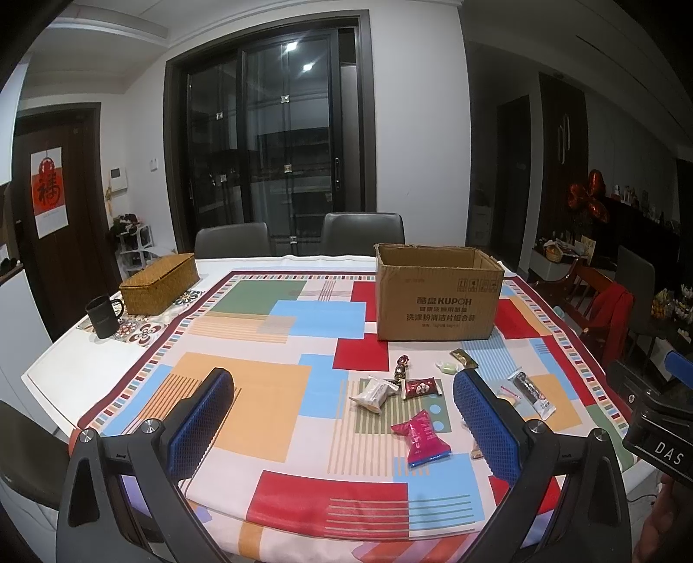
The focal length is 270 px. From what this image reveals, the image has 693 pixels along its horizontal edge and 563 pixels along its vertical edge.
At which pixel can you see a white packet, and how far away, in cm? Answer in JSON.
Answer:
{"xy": [373, 394], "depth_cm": 35.0}

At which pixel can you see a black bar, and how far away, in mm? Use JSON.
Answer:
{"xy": [531, 390], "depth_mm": 330}

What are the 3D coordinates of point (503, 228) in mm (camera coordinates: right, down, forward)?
(2144, -882, 3043)

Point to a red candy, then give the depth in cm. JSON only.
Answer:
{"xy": [419, 386], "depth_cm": 36.8}

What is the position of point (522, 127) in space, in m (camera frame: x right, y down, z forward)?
(2.071, -1.931, 2.112)

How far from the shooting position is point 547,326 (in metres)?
0.49

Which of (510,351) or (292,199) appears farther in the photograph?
(292,199)

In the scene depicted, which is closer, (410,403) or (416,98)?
(410,403)

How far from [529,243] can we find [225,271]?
9.370ft

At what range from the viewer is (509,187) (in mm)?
2743

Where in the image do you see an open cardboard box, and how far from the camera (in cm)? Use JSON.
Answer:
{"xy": [438, 299], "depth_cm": 44.6}

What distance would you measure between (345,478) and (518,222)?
10.844 ft

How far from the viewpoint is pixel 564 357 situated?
39.6cm

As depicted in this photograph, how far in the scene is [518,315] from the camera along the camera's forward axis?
1.815ft

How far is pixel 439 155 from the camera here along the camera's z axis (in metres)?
1.37

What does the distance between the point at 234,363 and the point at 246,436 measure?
0.17 m

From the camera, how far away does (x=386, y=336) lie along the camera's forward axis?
490mm

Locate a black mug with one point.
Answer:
(103,317)

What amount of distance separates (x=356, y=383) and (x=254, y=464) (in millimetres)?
202

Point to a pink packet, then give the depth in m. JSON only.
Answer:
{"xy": [422, 438], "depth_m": 0.277}

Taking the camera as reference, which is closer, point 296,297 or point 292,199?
point 296,297

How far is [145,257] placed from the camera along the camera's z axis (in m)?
1.75

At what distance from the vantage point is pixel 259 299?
673 mm
